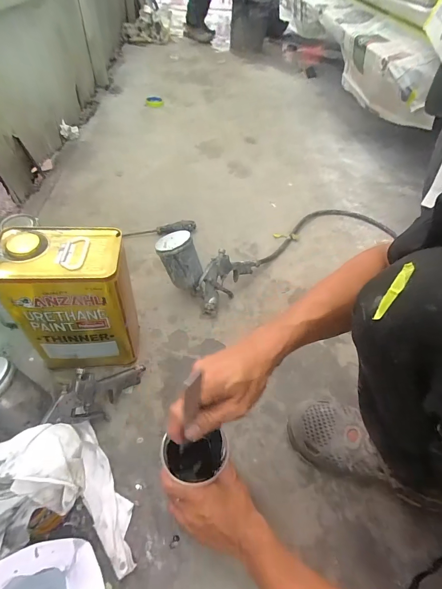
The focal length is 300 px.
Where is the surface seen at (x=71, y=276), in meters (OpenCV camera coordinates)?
(-0.193, -0.024, 0.392)

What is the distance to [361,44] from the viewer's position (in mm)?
1055

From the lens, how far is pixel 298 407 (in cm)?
53.0

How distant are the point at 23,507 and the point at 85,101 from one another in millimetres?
1699

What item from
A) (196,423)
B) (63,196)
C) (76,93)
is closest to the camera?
(196,423)

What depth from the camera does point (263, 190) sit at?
105.8 centimetres

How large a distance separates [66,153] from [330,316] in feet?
3.909

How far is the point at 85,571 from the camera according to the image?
293mm

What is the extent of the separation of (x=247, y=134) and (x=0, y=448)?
1.364m

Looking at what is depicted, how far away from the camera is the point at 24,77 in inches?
42.14

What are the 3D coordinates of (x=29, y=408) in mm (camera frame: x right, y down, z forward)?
(-270, 161, 429)

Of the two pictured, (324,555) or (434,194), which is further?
(434,194)

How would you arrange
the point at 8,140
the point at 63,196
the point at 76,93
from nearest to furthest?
the point at 8,140 < the point at 63,196 < the point at 76,93

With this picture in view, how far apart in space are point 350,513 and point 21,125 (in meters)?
1.423

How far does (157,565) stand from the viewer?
0.402 metres

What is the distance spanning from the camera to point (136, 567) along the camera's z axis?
39.6 centimetres

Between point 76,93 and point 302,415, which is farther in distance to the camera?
point 76,93

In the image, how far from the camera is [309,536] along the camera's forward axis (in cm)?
44.2

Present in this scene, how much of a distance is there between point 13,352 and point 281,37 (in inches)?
105.51

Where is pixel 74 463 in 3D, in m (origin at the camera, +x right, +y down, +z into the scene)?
(-0.169, 0.195, 0.351)

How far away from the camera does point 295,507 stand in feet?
1.504

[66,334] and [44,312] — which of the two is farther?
[66,334]

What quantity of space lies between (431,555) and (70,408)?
581 mm
